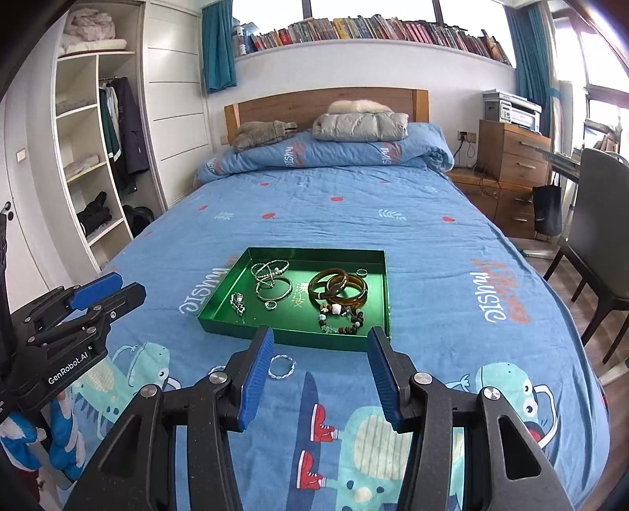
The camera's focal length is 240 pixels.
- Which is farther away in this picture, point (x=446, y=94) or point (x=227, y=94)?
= point (x=227, y=94)
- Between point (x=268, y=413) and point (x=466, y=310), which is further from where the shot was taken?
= point (x=466, y=310)
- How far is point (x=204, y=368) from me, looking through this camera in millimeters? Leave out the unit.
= 314
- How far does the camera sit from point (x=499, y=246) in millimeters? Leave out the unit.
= 520
